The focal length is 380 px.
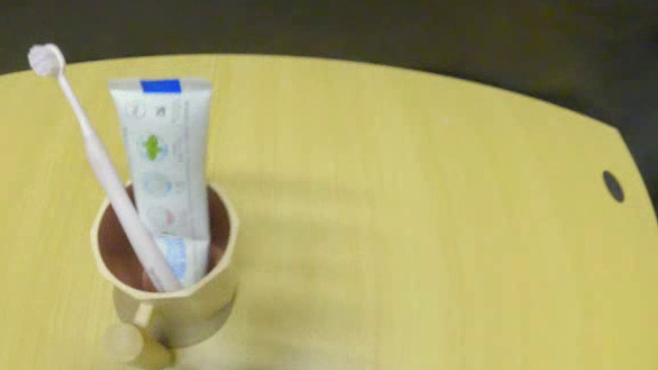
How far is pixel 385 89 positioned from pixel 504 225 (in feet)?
0.736

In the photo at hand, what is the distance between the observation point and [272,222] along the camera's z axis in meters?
0.301

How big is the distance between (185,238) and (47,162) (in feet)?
0.770

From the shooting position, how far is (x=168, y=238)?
0.184 meters

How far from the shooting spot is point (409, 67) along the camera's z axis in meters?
0.506

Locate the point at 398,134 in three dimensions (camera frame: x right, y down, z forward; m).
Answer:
(0.079, -0.063, 0.404)

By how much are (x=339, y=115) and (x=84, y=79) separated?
319 mm

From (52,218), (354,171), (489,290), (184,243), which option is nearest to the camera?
(184,243)

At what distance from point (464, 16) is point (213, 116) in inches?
13.90

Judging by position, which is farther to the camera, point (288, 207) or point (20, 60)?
point (20, 60)

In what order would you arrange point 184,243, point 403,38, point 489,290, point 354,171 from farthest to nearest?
1. point 403,38
2. point 354,171
3. point 489,290
4. point 184,243

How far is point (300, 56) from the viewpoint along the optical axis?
1.555 feet

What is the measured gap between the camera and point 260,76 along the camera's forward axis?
16.73 inches

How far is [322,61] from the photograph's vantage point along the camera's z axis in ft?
1.527

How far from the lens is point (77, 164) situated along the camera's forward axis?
0.976 ft

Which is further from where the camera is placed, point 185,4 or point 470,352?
point 185,4

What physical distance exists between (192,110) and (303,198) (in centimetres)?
17.9

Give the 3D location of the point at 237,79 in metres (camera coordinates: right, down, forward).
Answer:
(-0.099, -0.143, 0.414)

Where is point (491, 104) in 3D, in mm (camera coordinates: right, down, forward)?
(241, -132, 485)

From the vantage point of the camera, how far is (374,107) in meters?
0.425

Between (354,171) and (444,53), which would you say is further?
(444,53)

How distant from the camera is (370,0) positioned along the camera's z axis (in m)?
0.400

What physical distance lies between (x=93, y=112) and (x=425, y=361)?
428mm
